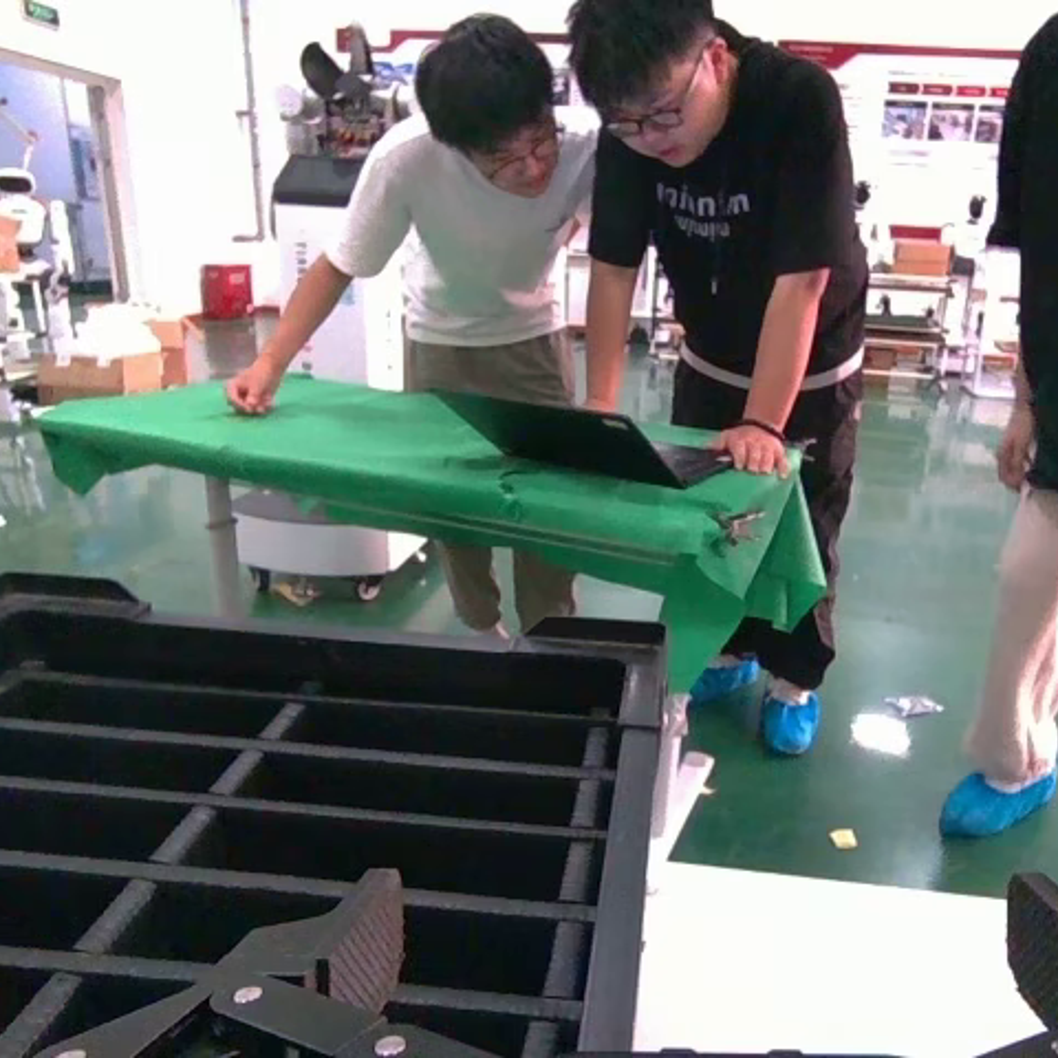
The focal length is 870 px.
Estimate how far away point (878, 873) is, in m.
1.553
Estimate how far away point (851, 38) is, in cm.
603.3
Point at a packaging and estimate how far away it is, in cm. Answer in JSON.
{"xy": [920, 254], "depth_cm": 608.9}
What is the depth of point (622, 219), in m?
1.370
